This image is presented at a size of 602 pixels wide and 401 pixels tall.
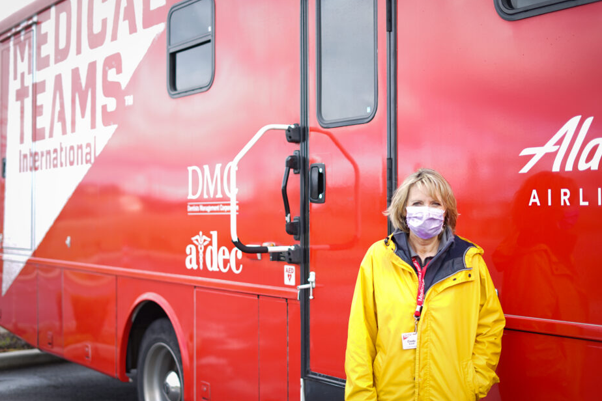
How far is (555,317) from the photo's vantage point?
2.48 m

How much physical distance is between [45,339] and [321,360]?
372 cm

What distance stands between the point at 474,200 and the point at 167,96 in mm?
2624

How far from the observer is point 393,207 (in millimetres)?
2728

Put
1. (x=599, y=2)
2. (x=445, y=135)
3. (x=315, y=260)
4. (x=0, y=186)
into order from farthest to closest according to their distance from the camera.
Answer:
1. (x=0, y=186)
2. (x=315, y=260)
3. (x=445, y=135)
4. (x=599, y=2)

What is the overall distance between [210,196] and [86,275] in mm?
1865

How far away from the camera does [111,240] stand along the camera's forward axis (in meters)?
5.20

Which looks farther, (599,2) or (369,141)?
(369,141)

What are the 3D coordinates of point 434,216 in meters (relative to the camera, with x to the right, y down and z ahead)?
(0.52, 0.06, 2.59)

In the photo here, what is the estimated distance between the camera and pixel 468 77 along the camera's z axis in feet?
9.14

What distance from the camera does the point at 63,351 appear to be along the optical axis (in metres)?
5.85

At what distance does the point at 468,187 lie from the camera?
9.16 feet

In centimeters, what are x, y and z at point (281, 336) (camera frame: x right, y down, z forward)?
(-11, 75, 367)

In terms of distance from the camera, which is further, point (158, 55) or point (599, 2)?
point (158, 55)

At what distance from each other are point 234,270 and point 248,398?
76cm

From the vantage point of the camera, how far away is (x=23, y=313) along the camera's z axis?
656 cm

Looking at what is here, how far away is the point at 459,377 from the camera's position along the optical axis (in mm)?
2486

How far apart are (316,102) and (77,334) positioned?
3.38 meters

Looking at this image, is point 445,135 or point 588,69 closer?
point 588,69

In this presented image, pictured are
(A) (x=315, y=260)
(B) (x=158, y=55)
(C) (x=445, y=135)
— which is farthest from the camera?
(B) (x=158, y=55)

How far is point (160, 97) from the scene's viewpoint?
15.4 feet

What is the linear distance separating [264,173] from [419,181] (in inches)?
54.8

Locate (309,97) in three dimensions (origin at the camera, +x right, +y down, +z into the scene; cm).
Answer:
(5, -55, 353)
